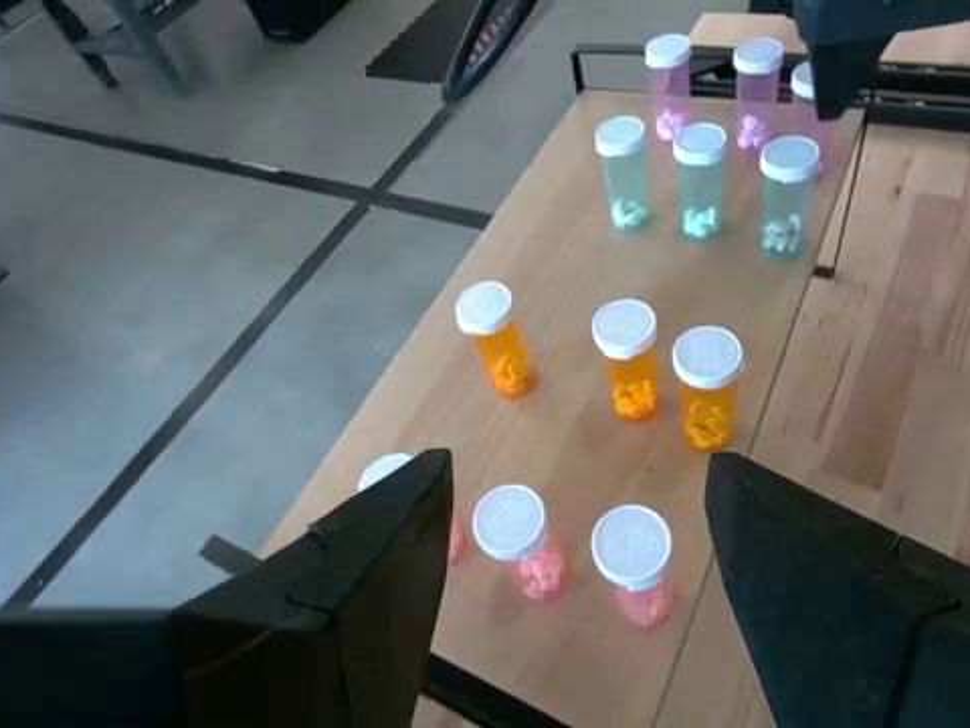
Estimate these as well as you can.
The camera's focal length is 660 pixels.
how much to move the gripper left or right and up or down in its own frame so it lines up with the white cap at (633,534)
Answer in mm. Right 24 millimeters / down 72 millimeters.
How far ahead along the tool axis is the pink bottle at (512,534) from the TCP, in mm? 100 millimeters.
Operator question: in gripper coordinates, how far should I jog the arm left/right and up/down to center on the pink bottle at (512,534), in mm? Left 17 millimeters / down 78 millimeters.
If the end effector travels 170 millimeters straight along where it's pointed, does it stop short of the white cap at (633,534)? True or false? False.
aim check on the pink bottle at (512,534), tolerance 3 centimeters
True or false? False.
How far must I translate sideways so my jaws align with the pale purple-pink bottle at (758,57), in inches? Right 4.6 inches.
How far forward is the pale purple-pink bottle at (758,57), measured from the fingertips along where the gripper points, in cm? 31.1 centimeters.
